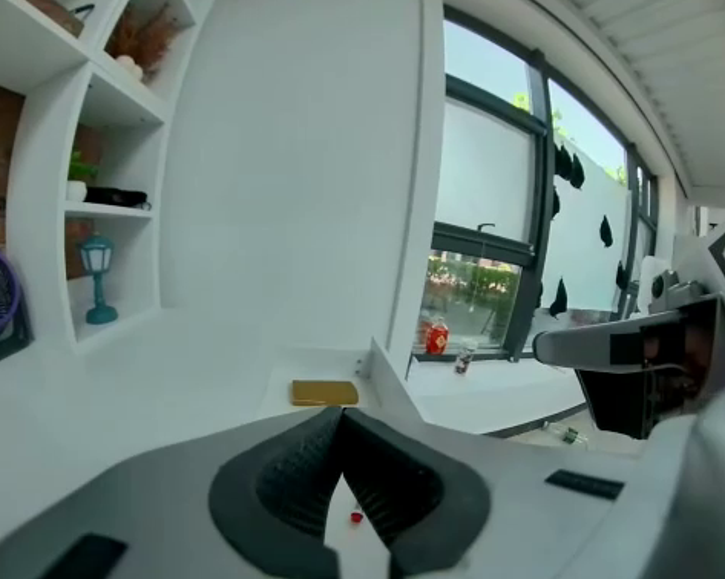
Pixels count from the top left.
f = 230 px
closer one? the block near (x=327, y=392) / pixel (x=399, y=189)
block near (x=327, y=392)
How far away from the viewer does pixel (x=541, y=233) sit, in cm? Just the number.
119.1
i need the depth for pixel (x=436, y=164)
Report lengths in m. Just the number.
0.739
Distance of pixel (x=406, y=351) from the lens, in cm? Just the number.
85.6
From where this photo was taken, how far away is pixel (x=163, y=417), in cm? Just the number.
19.6
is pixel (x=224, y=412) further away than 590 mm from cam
No.
